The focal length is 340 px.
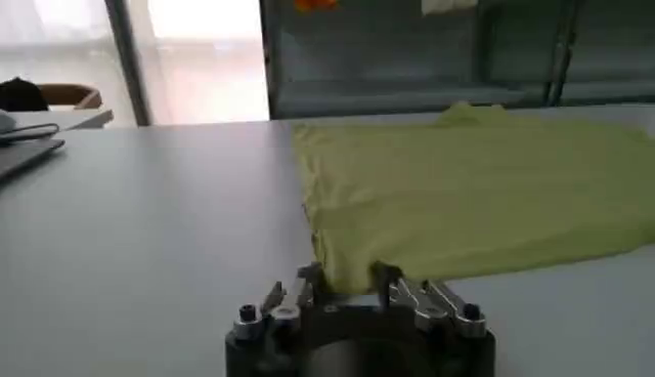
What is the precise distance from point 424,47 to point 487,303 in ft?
4.928

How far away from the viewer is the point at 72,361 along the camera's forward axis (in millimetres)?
171

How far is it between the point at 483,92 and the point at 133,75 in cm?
156.8

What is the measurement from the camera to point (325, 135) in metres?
0.534

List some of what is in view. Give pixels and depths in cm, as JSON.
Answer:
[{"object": "green fabric", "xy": [461, 194], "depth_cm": 33.4}]

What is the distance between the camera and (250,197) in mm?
344

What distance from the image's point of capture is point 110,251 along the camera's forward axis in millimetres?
260

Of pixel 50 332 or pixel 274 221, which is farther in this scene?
pixel 274 221

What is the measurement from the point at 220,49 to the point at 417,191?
1528mm

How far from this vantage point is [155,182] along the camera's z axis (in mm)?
382

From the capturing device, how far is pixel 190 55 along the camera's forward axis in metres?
1.597

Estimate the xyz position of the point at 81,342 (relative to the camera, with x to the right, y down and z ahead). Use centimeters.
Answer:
(-13.4, 8.1, 18.2)

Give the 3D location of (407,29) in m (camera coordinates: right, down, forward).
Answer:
(0.341, -0.702, 1.445)

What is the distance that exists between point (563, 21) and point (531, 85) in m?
0.221

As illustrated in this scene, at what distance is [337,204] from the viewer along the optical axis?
318mm

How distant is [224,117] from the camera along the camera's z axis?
1713 millimetres

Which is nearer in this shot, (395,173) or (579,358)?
(579,358)

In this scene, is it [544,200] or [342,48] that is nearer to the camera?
[544,200]
